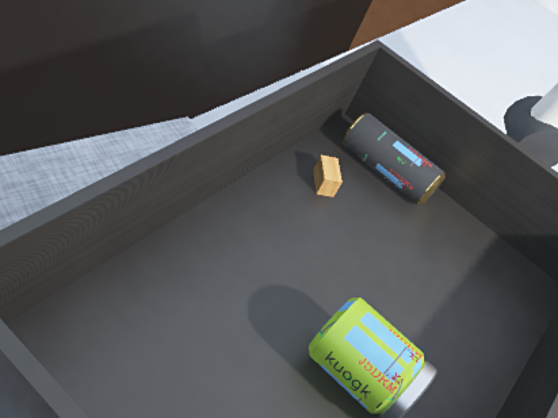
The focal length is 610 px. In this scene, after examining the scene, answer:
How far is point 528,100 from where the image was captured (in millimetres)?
809

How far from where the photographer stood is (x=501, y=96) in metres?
1.071

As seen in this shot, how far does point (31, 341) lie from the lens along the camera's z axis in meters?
0.519

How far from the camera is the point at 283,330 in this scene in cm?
60.8

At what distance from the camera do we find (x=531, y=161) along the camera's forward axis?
739 mm

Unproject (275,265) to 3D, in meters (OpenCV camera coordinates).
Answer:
(-0.004, 0.061, 0.657)

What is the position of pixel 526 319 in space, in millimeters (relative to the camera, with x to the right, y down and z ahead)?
(291, 131, 728)

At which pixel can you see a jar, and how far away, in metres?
[373, 360], 0.539 metres

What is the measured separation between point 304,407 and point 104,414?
17.6 cm

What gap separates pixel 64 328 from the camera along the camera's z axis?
1.757 ft

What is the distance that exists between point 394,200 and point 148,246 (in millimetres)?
332

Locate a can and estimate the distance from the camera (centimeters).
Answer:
(393, 158), 77.5 centimeters

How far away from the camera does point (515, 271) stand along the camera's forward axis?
77.7 centimetres

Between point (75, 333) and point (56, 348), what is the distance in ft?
0.068

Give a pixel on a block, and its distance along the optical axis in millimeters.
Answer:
[327, 176], 735 millimeters

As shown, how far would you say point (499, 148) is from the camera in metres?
0.756
